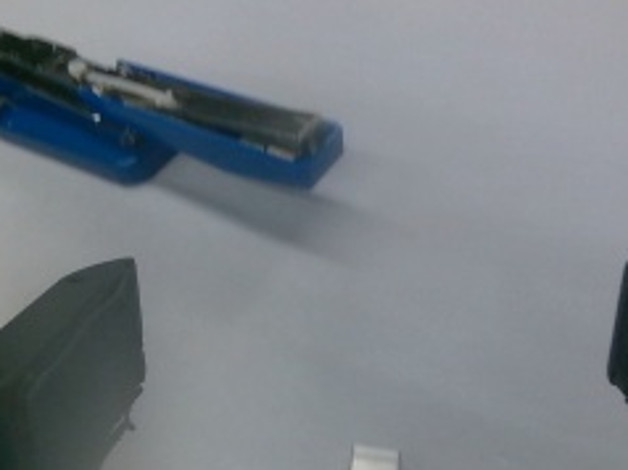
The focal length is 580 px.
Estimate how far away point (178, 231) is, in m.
0.219
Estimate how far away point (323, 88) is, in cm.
26.7
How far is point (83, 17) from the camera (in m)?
0.341
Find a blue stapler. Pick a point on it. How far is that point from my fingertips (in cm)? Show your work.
Where the fingertips would meet: pixel (369, 280), depth ≈ 11.2 cm
Blue stapler: pixel (112, 120), depth ≈ 23.3 cm
Ahead = object depth - fingertip depth = 23.3 - 11.2 = 12.1 cm
Right of the fingertips ≈ -9.5 cm
Down from the fingertips ≈ -5.8 cm
Distance = √(ahead² + right² + down²) = √(12.1² + (-9.5)² + (-5.8)²) = 16.4 cm
